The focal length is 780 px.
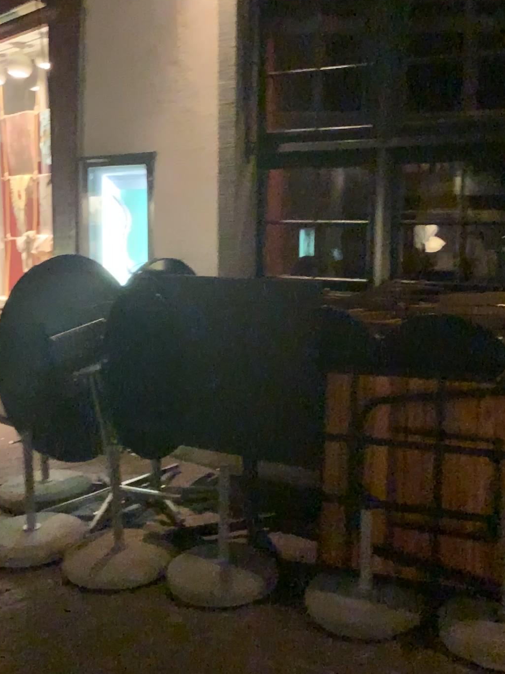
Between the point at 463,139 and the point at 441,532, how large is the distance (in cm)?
198

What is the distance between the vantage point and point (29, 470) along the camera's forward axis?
3.69 m

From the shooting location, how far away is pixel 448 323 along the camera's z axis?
3050 mm

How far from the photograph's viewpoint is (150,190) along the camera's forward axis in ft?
15.2

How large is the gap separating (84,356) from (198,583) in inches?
52.3

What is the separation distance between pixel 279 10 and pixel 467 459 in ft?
8.87

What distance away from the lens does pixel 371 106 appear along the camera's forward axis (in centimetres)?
406

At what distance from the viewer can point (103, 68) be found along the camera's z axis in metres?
4.81

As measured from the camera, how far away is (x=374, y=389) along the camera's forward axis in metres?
2.99

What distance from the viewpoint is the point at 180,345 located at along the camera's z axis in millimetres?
3562

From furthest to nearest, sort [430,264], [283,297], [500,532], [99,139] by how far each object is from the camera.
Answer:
1. [99,139]
2. [430,264]
3. [283,297]
4. [500,532]

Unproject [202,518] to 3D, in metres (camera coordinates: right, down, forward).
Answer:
(-0.23, 0.83, 3.65)

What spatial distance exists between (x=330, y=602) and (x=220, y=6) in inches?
121

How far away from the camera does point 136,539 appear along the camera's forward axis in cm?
337

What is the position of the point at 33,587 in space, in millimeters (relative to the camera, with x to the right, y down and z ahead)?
(-861, 984, 3137)

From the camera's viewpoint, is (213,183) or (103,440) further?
(213,183)

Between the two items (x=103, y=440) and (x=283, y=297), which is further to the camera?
(x=103, y=440)

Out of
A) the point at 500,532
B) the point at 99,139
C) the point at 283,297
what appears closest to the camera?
the point at 500,532

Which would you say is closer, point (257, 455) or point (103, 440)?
point (257, 455)

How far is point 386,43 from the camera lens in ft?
13.1

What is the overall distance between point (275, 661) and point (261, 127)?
2.85 metres

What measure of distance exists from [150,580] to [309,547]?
26.4 inches

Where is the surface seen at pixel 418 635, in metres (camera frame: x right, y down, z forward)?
(0.57, 1.03, 2.72)
